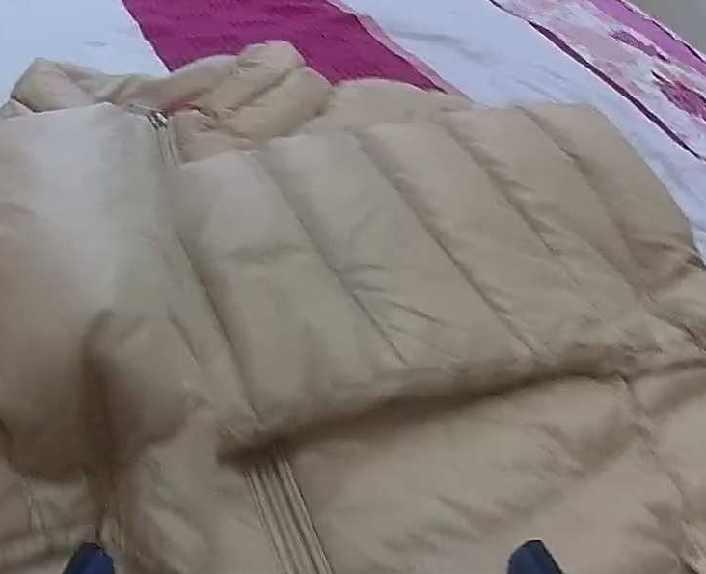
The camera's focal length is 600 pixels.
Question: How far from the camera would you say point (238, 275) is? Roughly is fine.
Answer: I'd say 20 cm.

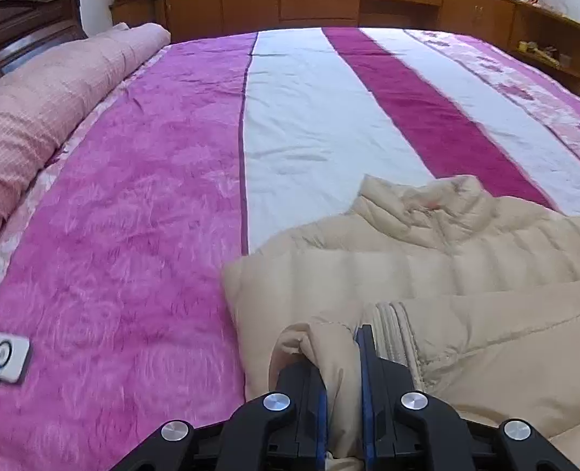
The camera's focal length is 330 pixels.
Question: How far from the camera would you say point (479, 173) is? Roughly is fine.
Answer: I'd say 48 cm.

